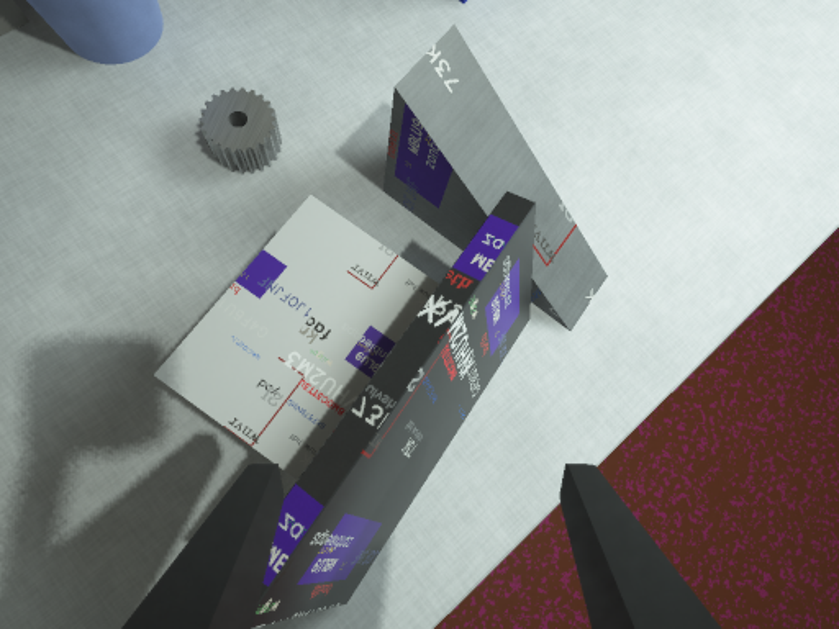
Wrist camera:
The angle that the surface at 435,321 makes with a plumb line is 70 deg.
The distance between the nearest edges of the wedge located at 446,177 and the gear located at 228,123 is 65 mm.
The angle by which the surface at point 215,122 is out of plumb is 90 deg.
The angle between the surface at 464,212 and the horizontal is 90 deg.
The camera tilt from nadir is 16 deg.
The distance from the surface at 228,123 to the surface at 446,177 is 126 mm.
